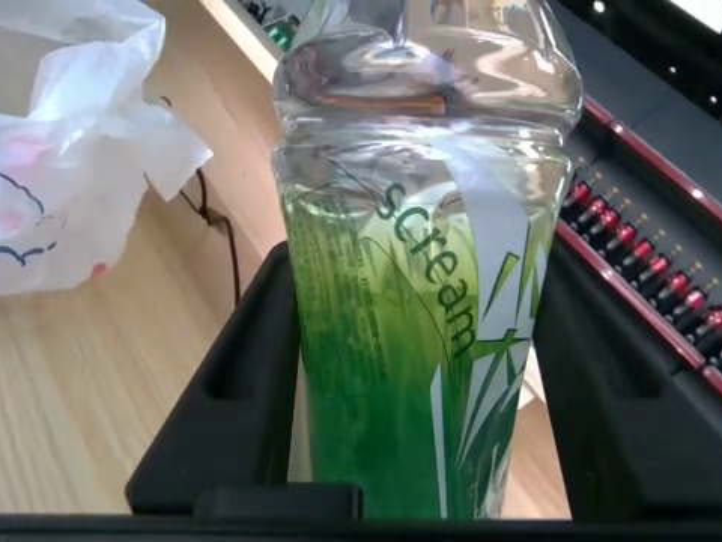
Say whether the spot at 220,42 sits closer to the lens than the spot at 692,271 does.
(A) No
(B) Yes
(B)
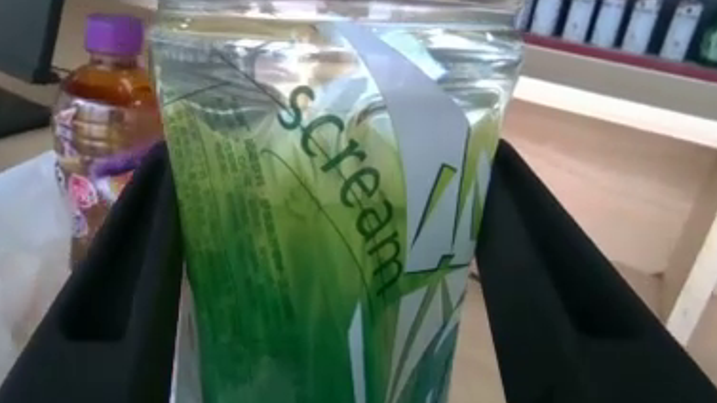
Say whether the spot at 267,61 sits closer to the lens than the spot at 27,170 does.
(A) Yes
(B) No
(A)
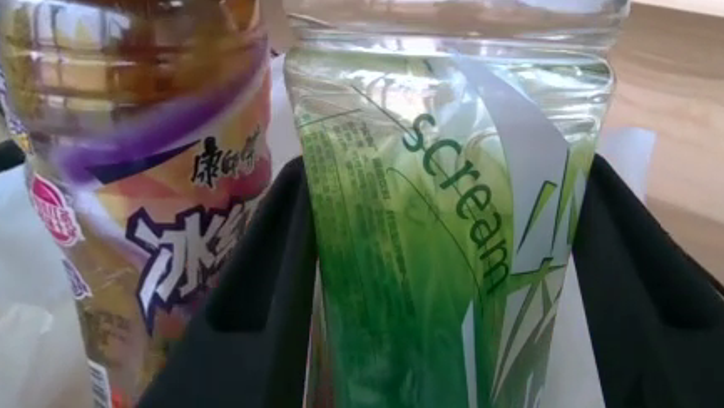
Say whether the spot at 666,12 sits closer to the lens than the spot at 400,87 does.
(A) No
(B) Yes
(A)
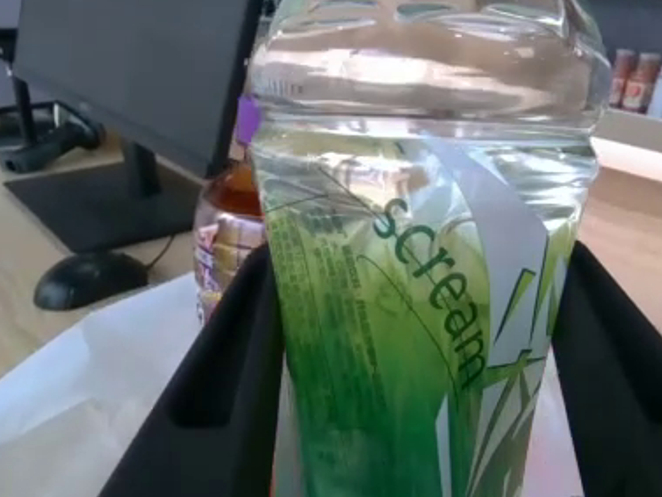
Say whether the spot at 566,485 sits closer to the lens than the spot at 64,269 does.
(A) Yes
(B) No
(A)
